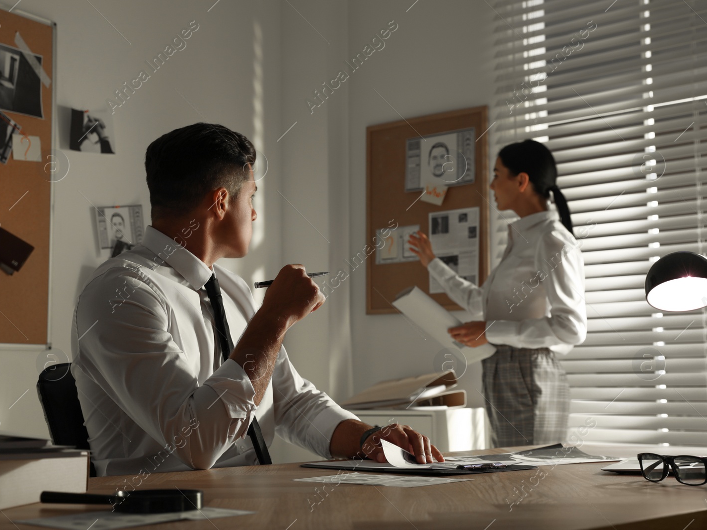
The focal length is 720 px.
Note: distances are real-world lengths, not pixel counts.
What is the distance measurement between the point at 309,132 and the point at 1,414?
6.78ft

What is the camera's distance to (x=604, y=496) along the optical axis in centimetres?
79

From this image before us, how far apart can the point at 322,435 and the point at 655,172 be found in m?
2.24

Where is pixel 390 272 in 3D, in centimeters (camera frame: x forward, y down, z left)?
(370, 4, -19)

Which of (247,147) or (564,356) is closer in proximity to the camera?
(247,147)

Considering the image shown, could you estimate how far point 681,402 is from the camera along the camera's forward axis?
2.96m

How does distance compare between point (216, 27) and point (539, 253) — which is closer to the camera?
point (539, 253)

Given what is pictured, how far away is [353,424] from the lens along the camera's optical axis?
144 centimetres

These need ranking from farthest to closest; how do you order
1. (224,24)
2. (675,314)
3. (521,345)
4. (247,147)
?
(224,24)
(675,314)
(521,345)
(247,147)

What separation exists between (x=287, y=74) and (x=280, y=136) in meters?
0.34

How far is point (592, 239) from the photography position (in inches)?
127

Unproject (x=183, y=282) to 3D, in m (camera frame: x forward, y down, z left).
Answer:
(1.44, 0.04, 0.34)

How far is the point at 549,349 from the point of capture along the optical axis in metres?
2.60

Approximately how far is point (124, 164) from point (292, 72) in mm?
1269

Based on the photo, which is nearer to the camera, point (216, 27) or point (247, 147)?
point (247, 147)

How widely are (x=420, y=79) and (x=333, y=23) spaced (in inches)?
23.2

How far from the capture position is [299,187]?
151 inches

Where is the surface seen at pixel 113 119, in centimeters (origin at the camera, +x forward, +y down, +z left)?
(296, -60, 98)

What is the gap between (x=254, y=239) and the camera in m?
3.71

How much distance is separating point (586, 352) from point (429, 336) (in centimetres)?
74

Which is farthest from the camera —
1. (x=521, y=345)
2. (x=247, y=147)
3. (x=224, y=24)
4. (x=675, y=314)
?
(x=224, y=24)

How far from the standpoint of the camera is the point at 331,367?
364 centimetres

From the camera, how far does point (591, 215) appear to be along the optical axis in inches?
128
